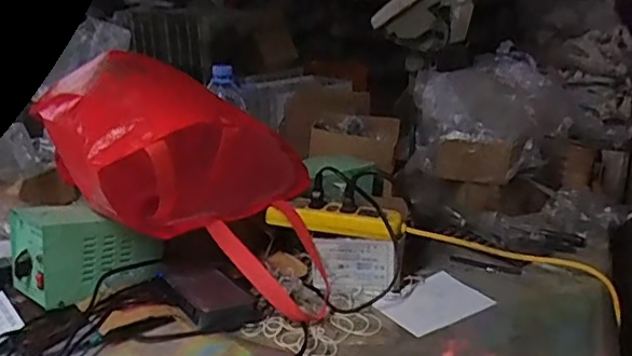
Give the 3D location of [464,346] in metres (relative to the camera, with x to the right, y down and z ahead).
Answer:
(0.160, 0.182, 0.659)

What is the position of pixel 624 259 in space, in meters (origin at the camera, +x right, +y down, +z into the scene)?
(0.657, 0.173, 1.302)

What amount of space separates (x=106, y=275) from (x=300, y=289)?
8.92 inches

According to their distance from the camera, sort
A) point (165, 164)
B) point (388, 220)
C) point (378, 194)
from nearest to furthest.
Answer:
1. point (165, 164)
2. point (388, 220)
3. point (378, 194)

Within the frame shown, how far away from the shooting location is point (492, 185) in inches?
36.60

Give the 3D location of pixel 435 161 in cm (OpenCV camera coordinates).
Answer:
(18.3, -2.6, 94.3)

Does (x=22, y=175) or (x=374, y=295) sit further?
(x=22, y=175)

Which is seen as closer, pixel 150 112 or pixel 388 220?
pixel 150 112

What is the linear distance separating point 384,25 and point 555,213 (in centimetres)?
49.0

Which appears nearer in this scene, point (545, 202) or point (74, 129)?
point (74, 129)

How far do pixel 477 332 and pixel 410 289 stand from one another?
4.41 inches

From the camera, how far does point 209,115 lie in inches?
27.30

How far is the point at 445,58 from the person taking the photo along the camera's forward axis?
121.4 cm

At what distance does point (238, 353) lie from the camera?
0.63 metres

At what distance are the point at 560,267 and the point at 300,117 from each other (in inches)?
45.60

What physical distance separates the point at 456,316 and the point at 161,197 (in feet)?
1.20

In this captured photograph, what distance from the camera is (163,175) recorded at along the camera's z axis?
627mm

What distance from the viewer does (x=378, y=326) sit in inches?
27.75

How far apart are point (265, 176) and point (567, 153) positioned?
598 mm

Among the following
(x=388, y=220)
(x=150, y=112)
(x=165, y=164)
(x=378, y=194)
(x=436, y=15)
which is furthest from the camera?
(x=436, y=15)

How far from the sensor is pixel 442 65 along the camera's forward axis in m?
1.23

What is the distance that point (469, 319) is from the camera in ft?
2.31

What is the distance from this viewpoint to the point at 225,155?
71.2 cm
